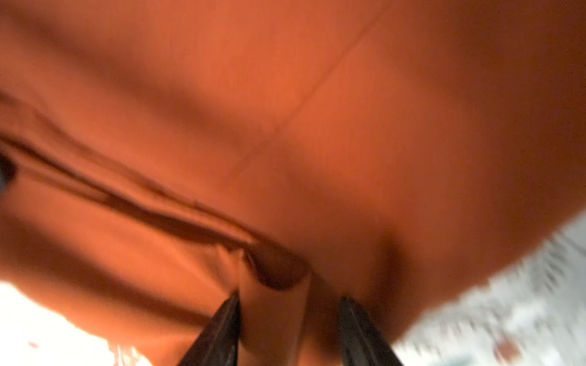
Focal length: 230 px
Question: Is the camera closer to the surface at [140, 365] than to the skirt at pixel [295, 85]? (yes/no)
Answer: no

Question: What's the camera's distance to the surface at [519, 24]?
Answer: approx. 7.2 centimeters

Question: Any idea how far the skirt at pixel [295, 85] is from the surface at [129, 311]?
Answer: approx. 11.0 centimeters

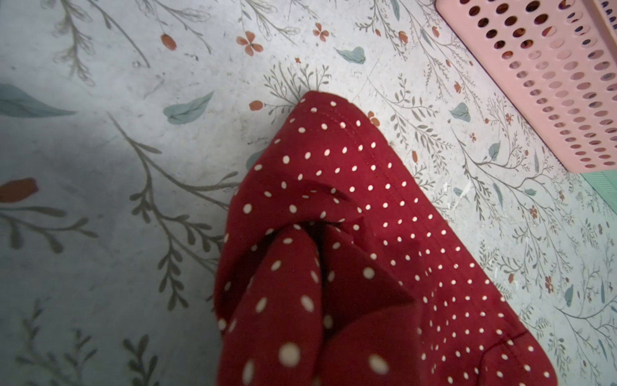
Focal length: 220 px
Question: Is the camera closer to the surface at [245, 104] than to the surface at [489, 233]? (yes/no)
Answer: yes

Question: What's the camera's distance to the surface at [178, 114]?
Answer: approx. 10.6 centimeters

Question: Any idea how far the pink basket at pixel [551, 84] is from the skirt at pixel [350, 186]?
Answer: approx. 27.1 centimeters

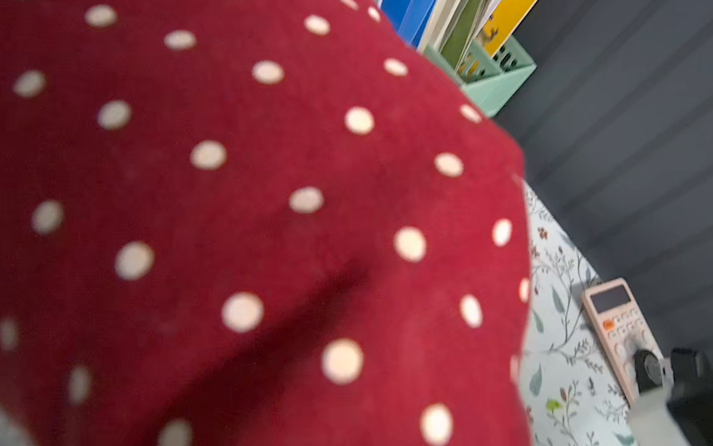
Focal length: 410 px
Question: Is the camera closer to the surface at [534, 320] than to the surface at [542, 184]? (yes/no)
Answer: yes

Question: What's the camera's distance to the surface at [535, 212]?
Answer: approx. 50.6 centimeters

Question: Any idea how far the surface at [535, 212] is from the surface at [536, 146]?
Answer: approx. 9.9 centimeters

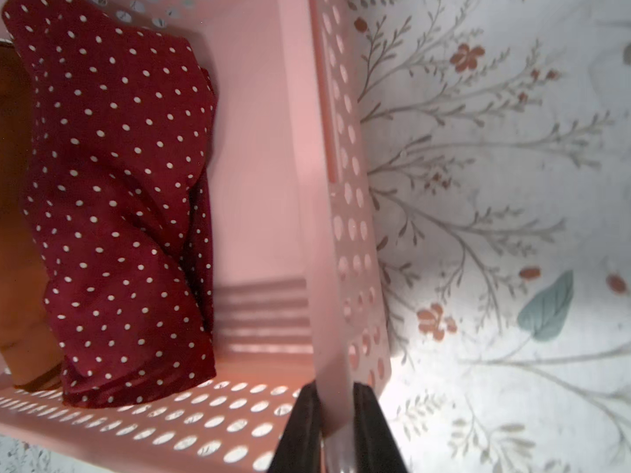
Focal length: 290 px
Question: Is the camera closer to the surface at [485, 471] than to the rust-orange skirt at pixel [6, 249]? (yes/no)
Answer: yes

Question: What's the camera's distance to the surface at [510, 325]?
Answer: approx. 13.5 centimeters

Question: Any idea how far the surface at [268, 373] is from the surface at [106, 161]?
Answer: approx. 16.5 centimeters

